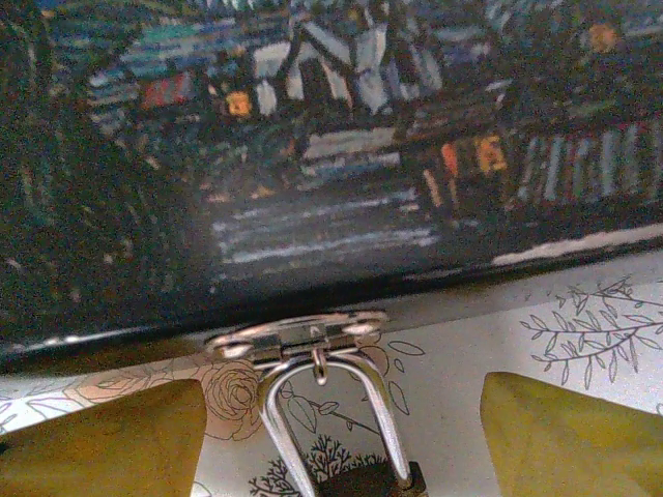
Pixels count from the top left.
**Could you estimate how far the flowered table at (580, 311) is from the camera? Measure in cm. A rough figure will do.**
13 cm

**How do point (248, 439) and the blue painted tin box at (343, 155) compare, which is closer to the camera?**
the blue painted tin box at (343, 155)

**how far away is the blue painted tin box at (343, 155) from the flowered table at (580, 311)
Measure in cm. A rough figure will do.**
11 cm

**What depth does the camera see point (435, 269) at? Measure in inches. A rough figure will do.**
2 in

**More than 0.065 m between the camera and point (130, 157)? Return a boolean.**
false

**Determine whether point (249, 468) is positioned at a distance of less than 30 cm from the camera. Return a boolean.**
true

